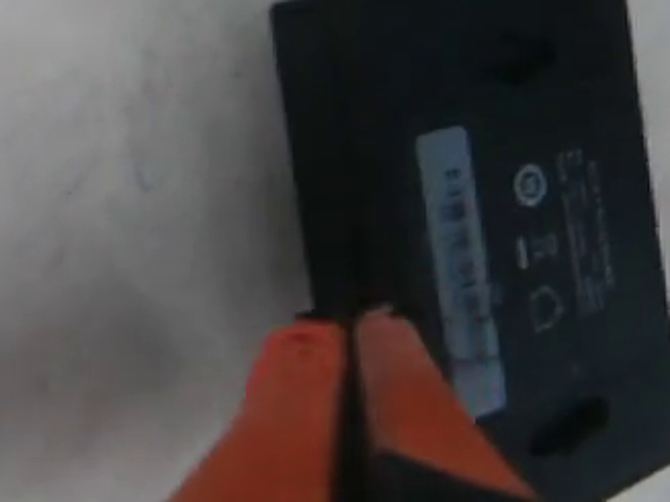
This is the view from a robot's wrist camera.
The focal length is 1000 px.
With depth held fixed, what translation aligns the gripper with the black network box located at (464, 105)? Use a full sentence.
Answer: The in-plane displacement between the gripper axis and the black network box located at (464, 105) amounts to 1.5 cm to the right and 2.6 cm up.
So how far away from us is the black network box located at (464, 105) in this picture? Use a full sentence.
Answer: In this image, the depth of the black network box located at (464, 105) is roughly 13.5 cm.
